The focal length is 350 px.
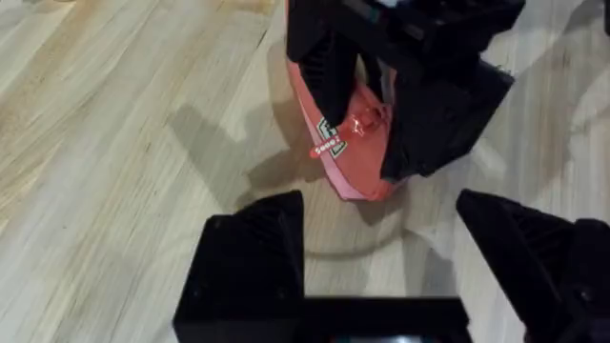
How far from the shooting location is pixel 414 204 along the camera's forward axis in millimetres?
326

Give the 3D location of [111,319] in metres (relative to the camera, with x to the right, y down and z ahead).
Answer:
(-0.156, 0.118, 0.283)

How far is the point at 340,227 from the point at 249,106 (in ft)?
0.516

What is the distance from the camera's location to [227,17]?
0.410 metres

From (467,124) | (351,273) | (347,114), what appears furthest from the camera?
(351,273)

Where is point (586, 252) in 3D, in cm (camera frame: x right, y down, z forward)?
(9.1, 2.5, 11.1)

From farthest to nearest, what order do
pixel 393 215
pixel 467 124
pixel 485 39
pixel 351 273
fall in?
pixel 393 215, pixel 351 273, pixel 467 124, pixel 485 39

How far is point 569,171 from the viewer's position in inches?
13.50

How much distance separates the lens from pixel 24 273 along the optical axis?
0.295 metres

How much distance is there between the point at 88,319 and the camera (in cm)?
28.3

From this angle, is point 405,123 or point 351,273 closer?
point 405,123

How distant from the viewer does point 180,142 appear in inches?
13.61

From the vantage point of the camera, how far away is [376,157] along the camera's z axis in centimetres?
26.9

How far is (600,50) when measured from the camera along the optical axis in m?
0.402

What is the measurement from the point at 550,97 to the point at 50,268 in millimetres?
518

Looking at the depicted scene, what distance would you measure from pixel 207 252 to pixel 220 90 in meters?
0.279

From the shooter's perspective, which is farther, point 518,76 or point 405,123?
point 518,76

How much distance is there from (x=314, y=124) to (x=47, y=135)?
0.874 ft

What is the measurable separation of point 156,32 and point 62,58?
10.5 centimetres

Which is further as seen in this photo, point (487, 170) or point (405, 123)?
point (487, 170)

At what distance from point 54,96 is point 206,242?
342 mm

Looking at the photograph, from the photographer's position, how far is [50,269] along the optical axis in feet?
0.975

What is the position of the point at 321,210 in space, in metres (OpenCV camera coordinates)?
(0.018, 0.033, 0.322)
